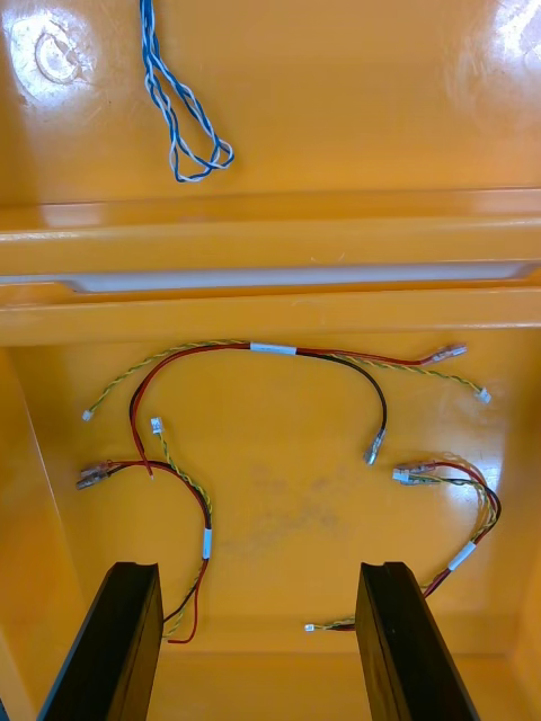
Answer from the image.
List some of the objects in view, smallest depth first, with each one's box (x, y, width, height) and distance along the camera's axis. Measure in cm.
yellow plastic bin: [0, 0, 541, 275], 18.6 cm
blue white twisted cable: [140, 0, 94, 183], 19.1 cm
yellow plastic bin: [0, 286, 541, 435], 24.8 cm

